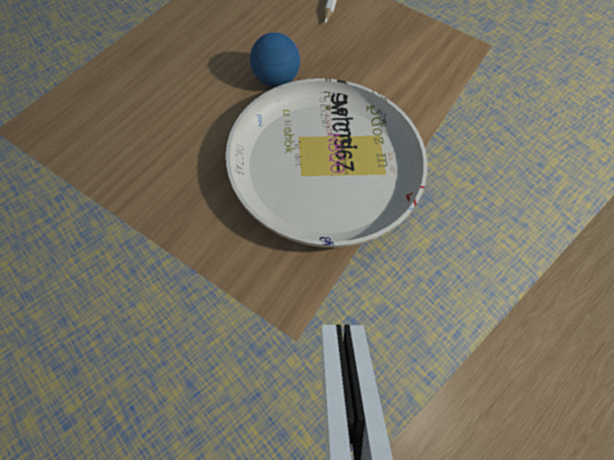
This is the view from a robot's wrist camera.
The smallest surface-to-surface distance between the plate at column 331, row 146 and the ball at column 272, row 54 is 0.5 centimeters.
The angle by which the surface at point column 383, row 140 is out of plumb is 89 degrees.
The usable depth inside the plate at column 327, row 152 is 1.5 centimeters.
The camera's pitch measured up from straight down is 25 degrees.
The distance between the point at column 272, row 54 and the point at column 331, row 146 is 8.0 centimeters.
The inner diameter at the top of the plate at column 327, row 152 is 13.6 centimeters.
